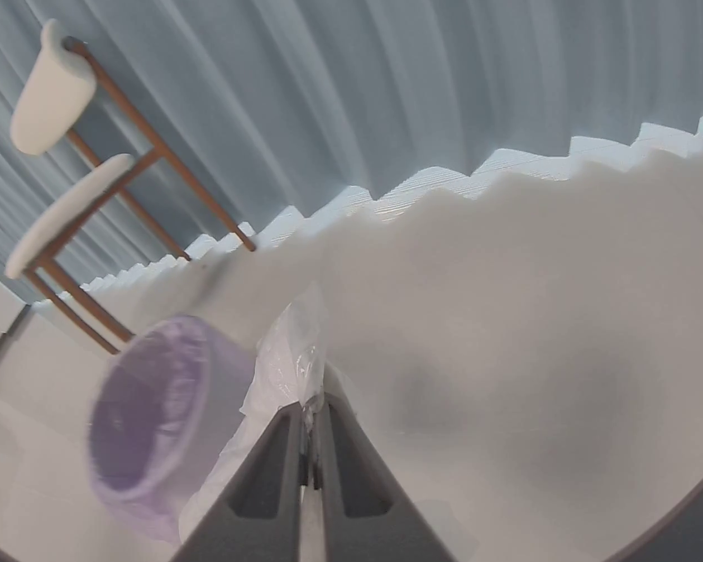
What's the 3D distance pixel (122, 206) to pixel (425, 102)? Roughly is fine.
Measured in 3D, the distance from pixel (122, 206) to pixel (425, 102) is 99 cm.
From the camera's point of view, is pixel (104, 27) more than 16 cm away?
Yes.
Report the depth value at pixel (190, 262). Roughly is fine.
In this image, the depth of pixel (190, 262) is roughly 96 cm.
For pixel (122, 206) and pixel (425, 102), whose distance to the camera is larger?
Between pixel (122, 206) and pixel (425, 102), the one lying at greater depth is pixel (122, 206).
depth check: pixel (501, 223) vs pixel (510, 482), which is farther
Between pixel (510, 482) and pixel (501, 223), the one that lies farther from the camera is pixel (501, 223).
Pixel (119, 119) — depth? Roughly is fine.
Seen from the camera, pixel (119, 119) lies at a depth of 56 cm.
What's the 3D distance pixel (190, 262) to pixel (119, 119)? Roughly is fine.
The vector from pixel (190, 262) to pixel (119, 119) has a length of 55 cm.
